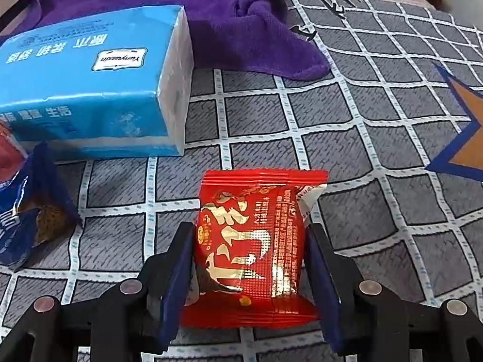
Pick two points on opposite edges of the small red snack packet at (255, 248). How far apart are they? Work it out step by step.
Real size ≈ 3.8 cm
Edge pixels: (196, 244), (303, 252)
Size in pixels = sqrt((303 - 196)^2 + (252 - 244)^2) = 107 px
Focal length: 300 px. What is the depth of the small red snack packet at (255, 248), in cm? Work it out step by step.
Depth = focal length * real size / size in pixels = 300 * 3.8 / 107 = 10.7 cm
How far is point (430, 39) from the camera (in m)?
0.259
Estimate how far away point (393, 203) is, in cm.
14.6
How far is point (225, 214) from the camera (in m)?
0.108
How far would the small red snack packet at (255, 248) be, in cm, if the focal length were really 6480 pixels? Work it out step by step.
Depth = focal length * real size / size in pixels = 6480 * 3.8 / 107 = 230.1 cm
